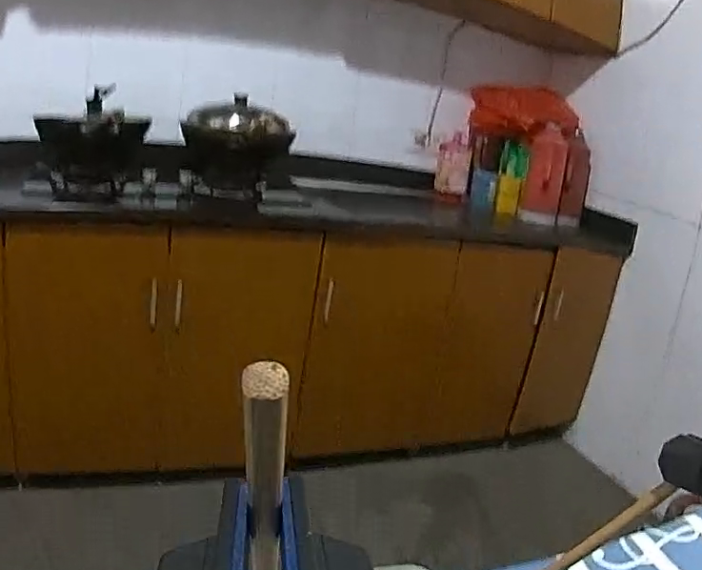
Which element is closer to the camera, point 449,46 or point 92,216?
point 92,216

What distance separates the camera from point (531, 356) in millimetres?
1889

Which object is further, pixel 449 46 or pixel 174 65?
pixel 449 46

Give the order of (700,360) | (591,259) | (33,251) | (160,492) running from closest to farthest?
(33,251) → (160,492) → (700,360) → (591,259)

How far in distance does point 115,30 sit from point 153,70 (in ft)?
0.573

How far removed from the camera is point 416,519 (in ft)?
5.092

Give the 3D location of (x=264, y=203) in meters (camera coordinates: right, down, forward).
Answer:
(-0.214, -0.206, 1.462)

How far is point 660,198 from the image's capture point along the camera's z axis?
182.3 cm

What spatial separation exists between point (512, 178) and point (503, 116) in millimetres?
227

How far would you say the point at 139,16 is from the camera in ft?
5.185

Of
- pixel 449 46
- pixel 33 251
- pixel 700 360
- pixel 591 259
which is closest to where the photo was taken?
pixel 33 251

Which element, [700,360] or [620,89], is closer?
[700,360]

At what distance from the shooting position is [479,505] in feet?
5.488

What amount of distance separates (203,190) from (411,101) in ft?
3.123

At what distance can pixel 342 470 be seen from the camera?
1.717 metres

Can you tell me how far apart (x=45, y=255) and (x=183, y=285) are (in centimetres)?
32.7

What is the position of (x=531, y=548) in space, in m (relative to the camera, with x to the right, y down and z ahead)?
(0.538, 0.727, 1.505)

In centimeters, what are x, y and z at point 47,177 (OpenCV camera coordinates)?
(-78.9, -30.3, 139.5)

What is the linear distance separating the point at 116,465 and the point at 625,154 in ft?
6.436

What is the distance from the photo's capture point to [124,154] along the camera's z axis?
4.534ft

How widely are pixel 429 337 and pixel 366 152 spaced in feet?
2.381

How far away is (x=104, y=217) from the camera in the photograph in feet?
3.917

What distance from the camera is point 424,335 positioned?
1.670 metres
